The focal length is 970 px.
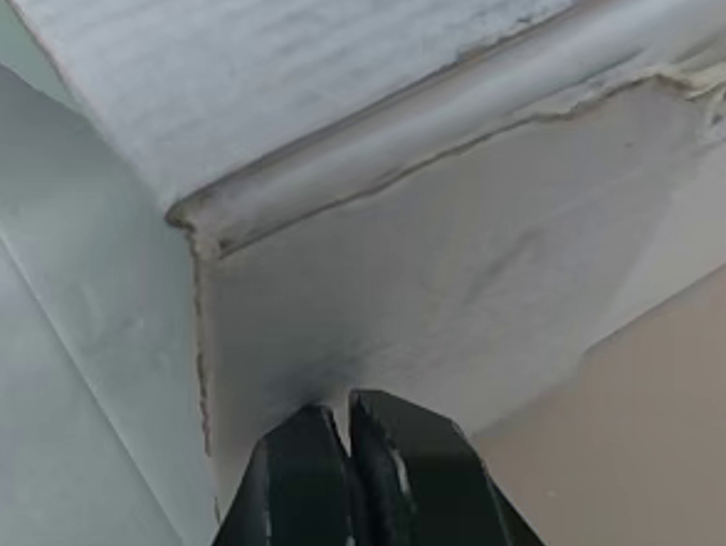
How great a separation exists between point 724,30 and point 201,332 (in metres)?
0.05

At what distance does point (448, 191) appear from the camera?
0.08 meters

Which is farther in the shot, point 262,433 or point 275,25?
point 262,433

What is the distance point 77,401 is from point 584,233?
80 mm

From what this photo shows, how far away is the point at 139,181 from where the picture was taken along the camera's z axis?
0.213 ft

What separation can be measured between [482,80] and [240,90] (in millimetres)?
18

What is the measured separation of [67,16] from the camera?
2.78 inches

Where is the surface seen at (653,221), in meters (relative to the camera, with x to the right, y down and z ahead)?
(0.033, -0.006, 0.116)

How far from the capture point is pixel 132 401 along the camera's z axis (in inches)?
5.63

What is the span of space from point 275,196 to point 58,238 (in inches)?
3.90

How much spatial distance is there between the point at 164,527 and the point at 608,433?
0.222ft

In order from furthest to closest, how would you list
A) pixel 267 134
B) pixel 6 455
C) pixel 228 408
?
pixel 6 455 → pixel 228 408 → pixel 267 134

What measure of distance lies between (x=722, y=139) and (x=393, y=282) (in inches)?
1.74

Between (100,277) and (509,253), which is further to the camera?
(100,277)

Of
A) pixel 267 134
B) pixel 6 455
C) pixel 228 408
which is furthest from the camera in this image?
pixel 6 455

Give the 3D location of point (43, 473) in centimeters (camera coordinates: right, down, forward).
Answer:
(-4.7, 2.9, 13.6)

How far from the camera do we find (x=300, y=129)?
0.07 metres

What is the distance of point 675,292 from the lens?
15.9 cm

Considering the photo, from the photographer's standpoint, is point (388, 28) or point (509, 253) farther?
point (509, 253)

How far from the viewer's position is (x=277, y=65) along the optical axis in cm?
7.0

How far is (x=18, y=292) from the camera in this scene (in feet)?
0.49

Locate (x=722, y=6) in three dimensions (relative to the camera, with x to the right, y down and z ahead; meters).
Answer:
(0.030, -0.022, 0.085)

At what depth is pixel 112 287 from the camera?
15.2cm
